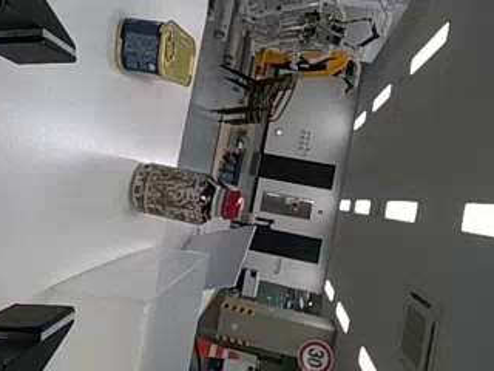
Am I right that the can at (158, 50) is wider than 0.072 m? No
Please tell me the depth of the can at (158, 50) as seen from the camera. (in m) 0.315 m
